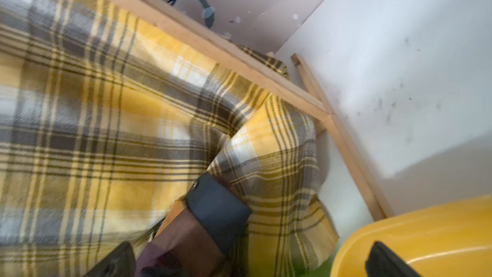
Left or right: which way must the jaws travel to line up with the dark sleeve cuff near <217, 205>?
Left.

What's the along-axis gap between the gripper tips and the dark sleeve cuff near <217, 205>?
Approximately 5.4in.

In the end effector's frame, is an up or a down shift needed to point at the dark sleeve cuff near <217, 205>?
Down.

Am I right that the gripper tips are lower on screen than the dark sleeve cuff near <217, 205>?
Yes.

